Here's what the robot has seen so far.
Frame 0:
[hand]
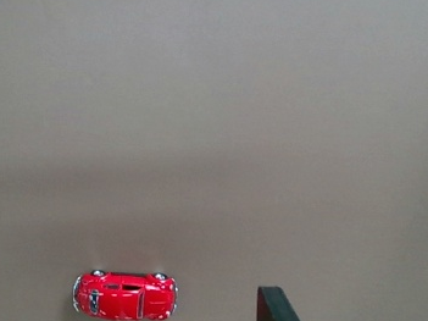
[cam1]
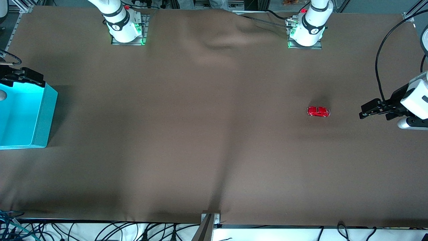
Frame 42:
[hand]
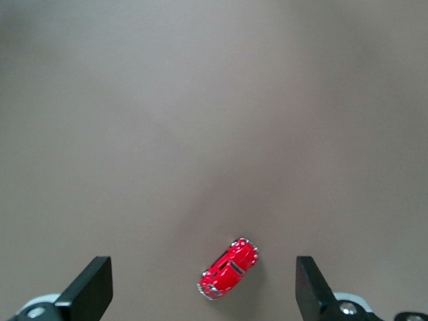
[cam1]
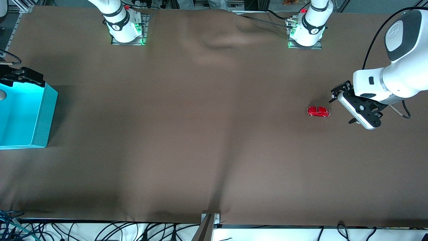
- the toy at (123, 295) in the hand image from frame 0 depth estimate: 50.0 cm.
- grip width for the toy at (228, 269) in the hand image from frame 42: 4.8 cm.
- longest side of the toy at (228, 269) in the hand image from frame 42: 11.0 cm.
